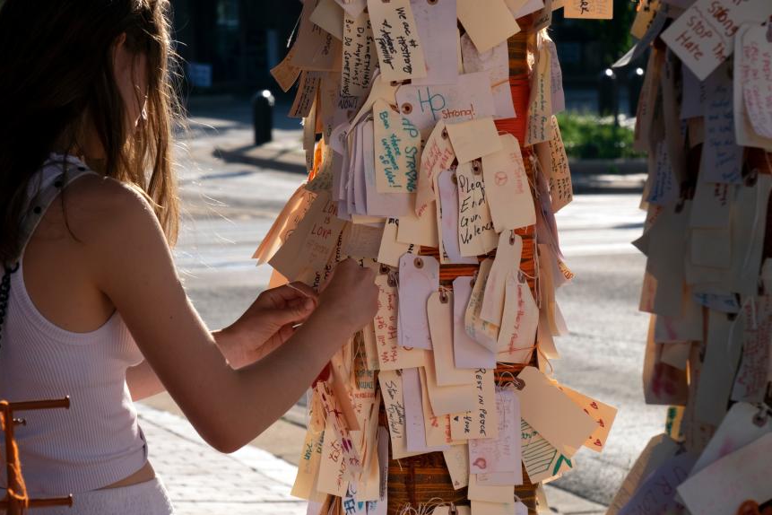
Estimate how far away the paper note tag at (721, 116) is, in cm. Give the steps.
Edges: (726, 62), (721, 183)
Actual size ≈ 28.8 cm
Size in pixels = √((726 − 721)² + (183 − 62)²) = 121 px
Focal length ≈ 1210 px
Depth = focal length × actual size / size in pixels = 1210 × 28.8 / 121 = 288.0 cm
